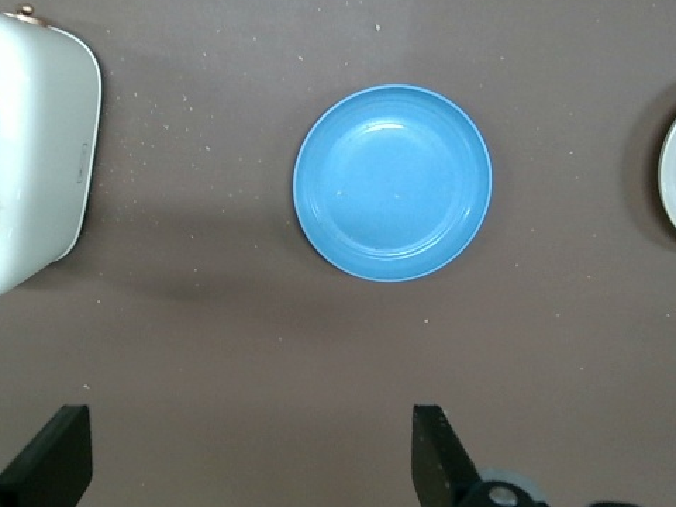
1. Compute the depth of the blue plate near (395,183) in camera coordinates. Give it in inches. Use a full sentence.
The depth of the blue plate near (395,183) is 22 inches.
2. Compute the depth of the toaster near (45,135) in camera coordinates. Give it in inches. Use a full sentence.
The depth of the toaster near (45,135) is 16 inches.
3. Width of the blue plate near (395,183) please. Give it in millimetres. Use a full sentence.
The blue plate near (395,183) is roughly 200 millimetres across.
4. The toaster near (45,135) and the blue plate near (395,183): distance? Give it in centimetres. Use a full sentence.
The distance separating the toaster near (45,135) and the blue plate near (395,183) is roughly 33 centimetres.
